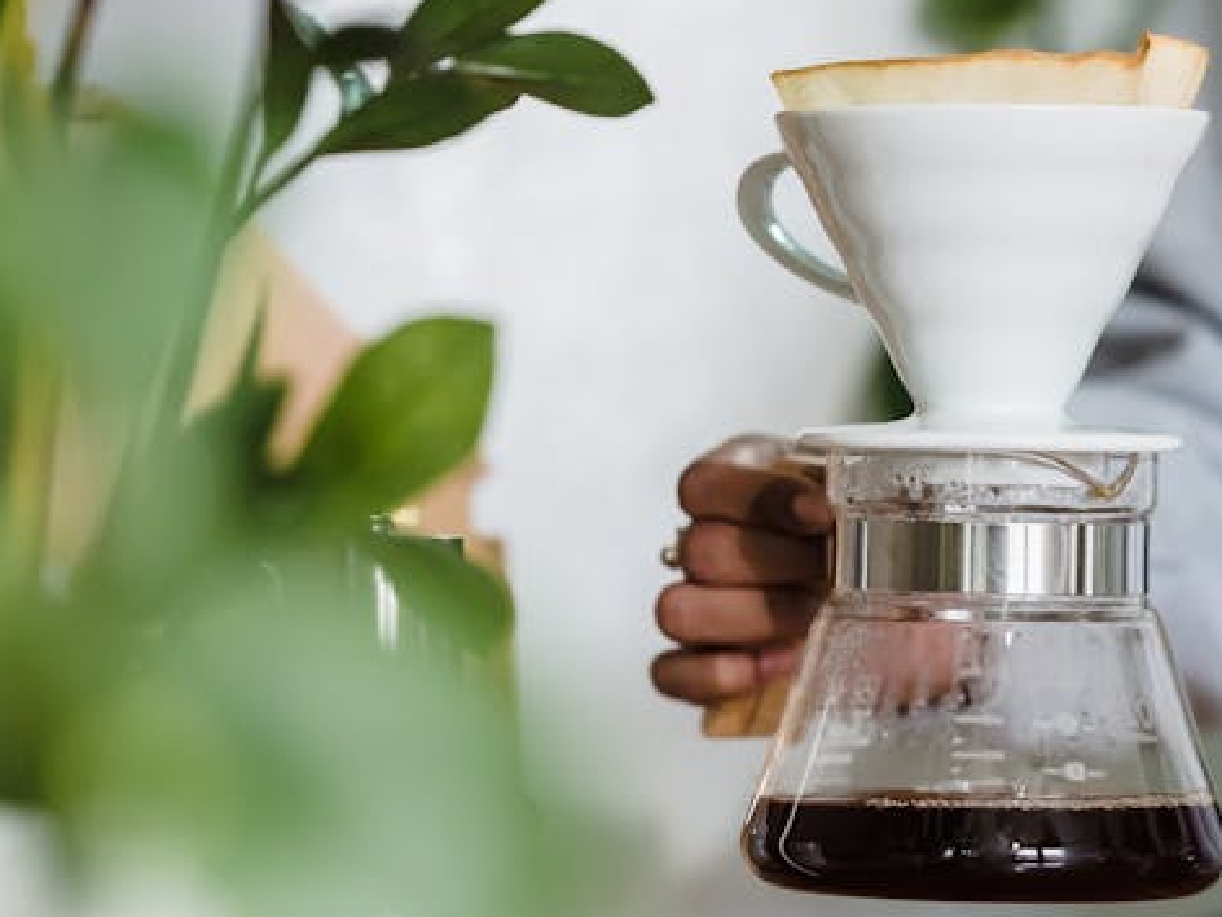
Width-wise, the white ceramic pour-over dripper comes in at 0.10 meters.
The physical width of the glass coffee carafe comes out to 0.12 meters.
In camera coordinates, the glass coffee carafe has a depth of 1.49 meters.
